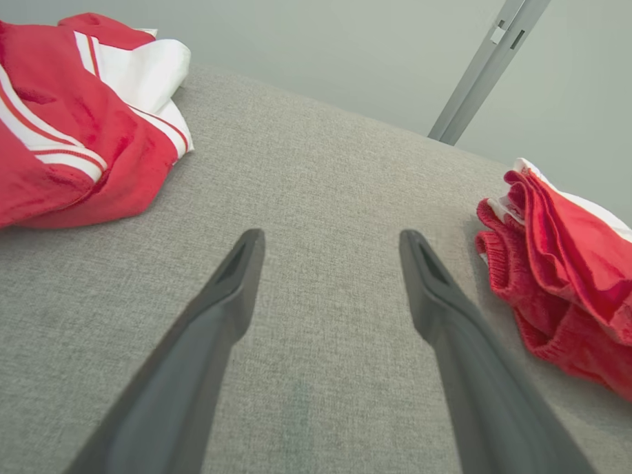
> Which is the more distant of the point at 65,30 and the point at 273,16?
the point at 273,16
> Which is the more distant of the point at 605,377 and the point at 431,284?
the point at 605,377
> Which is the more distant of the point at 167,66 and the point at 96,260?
the point at 167,66
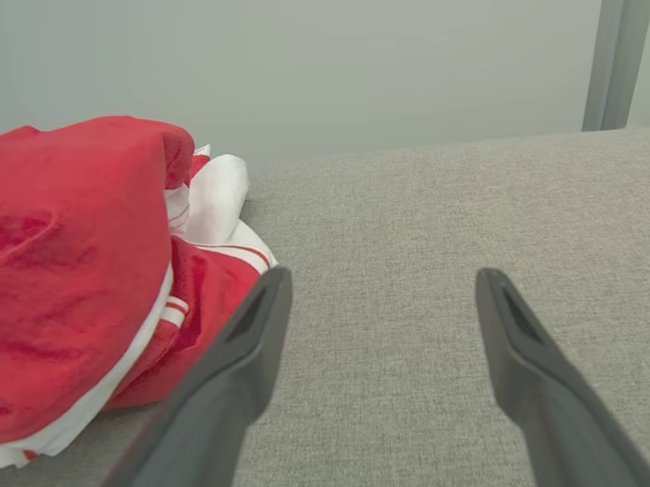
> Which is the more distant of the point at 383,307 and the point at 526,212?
the point at 526,212
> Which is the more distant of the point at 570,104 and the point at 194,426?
the point at 570,104
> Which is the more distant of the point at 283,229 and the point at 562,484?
the point at 283,229
